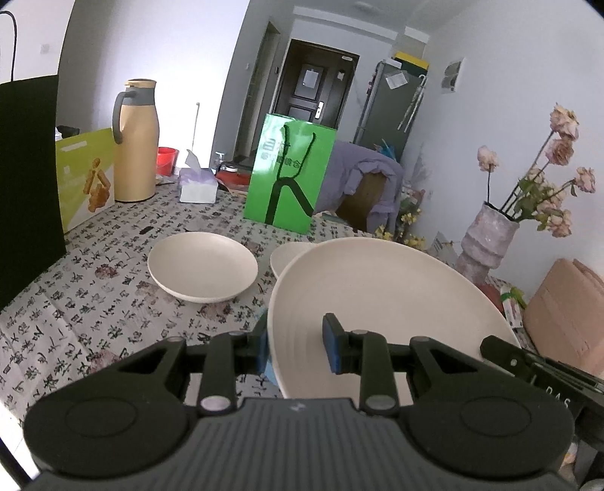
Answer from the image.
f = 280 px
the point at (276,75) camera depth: 4166 mm
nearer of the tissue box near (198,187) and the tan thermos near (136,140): the tan thermos
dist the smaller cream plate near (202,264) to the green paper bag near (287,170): 315 mm
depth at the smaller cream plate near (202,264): 529 mm
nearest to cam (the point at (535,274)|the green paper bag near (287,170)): the green paper bag near (287,170)
